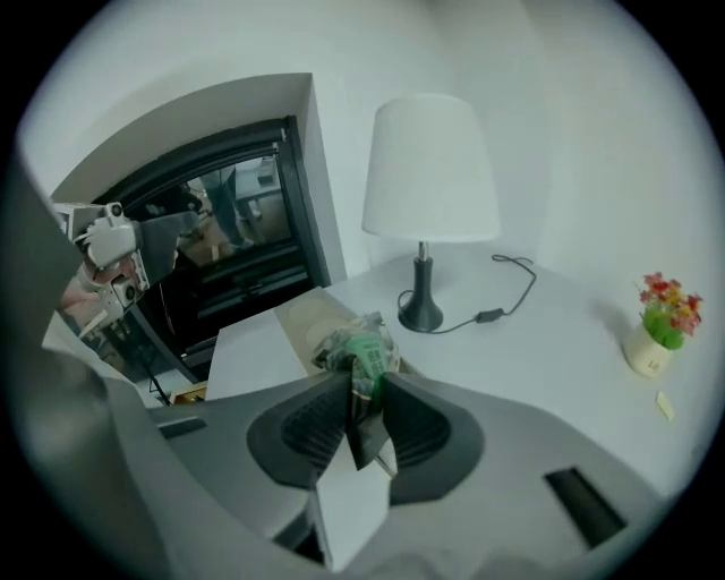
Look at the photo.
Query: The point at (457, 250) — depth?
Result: 63.2 cm from the camera.
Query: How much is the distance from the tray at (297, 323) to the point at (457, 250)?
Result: Somewhere around 63.6 cm.
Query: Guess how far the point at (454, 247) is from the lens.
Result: 66.3 cm or so.
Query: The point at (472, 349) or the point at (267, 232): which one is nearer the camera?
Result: The point at (472, 349), I think.
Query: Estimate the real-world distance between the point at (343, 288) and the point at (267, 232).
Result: I get 112.4 cm.
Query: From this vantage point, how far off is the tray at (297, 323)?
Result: Looks like 29.1 cm.
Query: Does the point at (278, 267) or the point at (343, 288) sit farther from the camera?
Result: It's the point at (278, 267).
